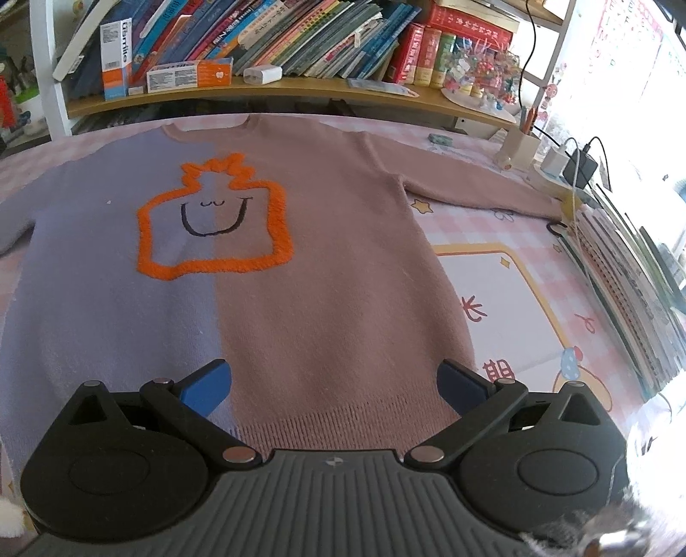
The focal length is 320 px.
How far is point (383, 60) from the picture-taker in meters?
0.480

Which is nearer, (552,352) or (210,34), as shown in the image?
(552,352)

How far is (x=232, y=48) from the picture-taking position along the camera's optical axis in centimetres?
41.7

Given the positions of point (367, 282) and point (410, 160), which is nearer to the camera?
point (367, 282)

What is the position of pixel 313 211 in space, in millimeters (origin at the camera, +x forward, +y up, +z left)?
(291, 70, 18)

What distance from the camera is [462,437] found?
0.200 ft

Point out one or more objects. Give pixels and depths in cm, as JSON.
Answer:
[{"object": "pink checked table", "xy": [514, 300], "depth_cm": 27.4}, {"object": "pen holder", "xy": [520, 148], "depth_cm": 44.6}, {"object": "two-tone sweater", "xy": [274, 300], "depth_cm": 22.5}]

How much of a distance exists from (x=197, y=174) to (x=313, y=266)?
173 millimetres

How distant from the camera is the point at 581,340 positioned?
25.6cm

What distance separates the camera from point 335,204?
30.4 centimetres

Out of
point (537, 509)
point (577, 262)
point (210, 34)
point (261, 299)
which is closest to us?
point (537, 509)

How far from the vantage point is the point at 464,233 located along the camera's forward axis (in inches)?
12.74

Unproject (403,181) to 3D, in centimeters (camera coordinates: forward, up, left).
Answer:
(33.3, 11.5, -7.6)

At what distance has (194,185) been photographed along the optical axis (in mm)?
292

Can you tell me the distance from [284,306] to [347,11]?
514mm

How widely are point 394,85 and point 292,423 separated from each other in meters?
0.554

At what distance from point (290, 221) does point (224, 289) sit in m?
0.091

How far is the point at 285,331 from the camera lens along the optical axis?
0.211 meters
